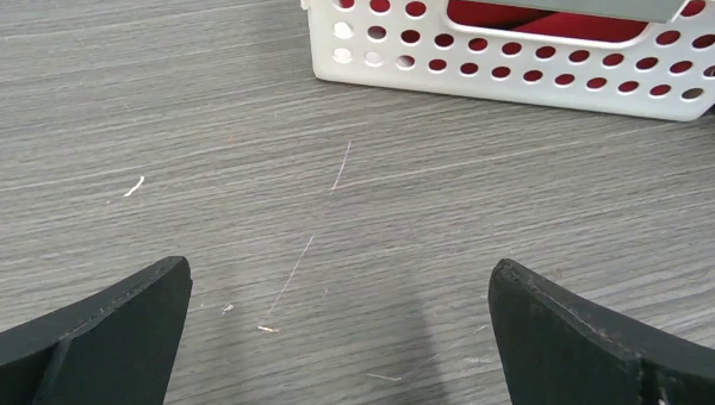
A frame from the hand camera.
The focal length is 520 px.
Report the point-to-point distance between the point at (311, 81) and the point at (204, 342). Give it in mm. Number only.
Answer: 139
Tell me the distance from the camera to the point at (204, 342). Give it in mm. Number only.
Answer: 193
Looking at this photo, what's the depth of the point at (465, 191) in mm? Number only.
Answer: 233
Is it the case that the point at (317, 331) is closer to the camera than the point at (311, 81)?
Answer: yes
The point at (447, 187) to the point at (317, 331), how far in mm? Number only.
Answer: 87
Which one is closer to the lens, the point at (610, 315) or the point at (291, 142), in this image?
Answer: point at (610, 315)
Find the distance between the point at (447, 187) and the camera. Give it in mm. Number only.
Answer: 234
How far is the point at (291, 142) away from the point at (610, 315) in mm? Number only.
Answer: 171
